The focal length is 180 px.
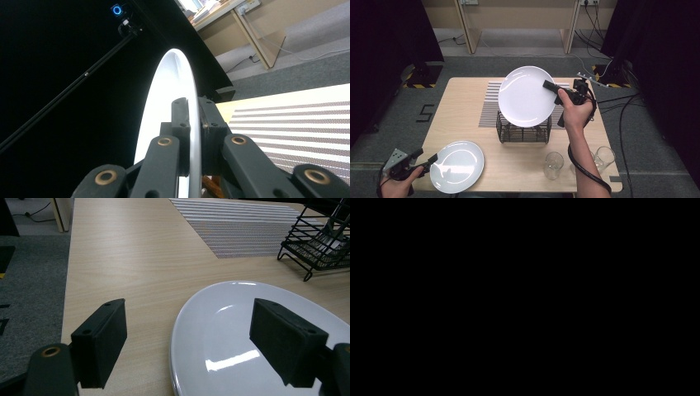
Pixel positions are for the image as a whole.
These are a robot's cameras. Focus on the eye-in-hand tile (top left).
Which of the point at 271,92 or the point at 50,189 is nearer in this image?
the point at 50,189

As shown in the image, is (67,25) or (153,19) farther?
(153,19)

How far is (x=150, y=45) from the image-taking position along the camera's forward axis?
154.9cm

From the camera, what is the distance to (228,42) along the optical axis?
69.12 inches

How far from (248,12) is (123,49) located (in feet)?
3.464

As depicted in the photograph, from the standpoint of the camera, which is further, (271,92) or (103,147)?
(271,92)

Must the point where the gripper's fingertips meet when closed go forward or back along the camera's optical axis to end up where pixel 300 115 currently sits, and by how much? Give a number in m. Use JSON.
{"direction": "forward", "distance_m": 0.284}

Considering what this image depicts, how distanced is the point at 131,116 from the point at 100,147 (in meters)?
0.303

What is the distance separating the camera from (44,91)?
1094 mm

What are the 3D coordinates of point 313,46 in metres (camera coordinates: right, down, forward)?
(1.198, -0.461, 1.535)

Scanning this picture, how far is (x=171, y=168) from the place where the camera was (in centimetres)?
6.0

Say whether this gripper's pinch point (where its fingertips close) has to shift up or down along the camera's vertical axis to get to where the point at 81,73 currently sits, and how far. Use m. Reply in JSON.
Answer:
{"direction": "up", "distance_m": 0.188}

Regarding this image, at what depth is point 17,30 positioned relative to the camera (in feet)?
3.462

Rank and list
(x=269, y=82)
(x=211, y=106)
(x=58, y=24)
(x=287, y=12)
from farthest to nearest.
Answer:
(x=269, y=82) > (x=287, y=12) > (x=58, y=24) > (x=211, y=106)

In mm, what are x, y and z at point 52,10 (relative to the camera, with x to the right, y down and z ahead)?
(-805, -591, 1169)

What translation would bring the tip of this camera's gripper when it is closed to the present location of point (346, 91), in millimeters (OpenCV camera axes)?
(345, -26, 255)

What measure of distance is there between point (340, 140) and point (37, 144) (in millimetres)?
1304

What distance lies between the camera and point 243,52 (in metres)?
2.384

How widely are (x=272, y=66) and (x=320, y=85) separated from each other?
57.4 centimetres

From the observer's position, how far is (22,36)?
42.08 inches

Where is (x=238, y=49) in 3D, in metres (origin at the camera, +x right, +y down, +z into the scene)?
(0.913, -0.732, 2.569)

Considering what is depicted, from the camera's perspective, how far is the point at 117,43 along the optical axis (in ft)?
4.645

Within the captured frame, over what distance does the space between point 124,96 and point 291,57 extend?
1.525 m

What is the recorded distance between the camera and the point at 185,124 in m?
0.085

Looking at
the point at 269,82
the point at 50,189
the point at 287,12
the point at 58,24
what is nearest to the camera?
the point at 50,189

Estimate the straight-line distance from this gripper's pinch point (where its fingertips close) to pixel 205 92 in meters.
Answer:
1.723

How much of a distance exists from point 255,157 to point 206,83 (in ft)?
5.647
